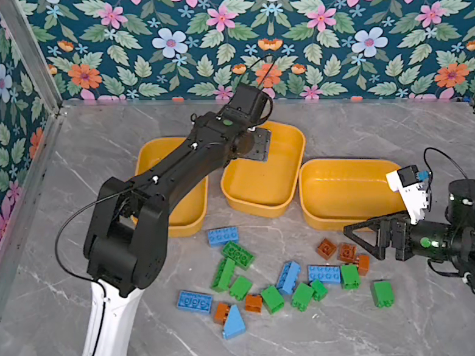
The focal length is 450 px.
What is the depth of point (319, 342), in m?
0.84
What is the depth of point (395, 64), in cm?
116.8
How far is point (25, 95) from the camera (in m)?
1.14
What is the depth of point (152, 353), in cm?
82.9
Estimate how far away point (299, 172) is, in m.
1.00
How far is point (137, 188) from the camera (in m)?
0.57
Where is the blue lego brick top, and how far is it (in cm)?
(220, 237), 95.6 cm
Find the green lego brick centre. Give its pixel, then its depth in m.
(349, 272), 0.896 m
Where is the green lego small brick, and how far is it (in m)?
(302, 293), 0.869 m
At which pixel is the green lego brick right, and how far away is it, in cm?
(383, 294), 89.1 cm
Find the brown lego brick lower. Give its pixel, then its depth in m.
(254, 302), 0.875 m
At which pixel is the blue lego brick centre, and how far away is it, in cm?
(288, 277), 88.1 cm
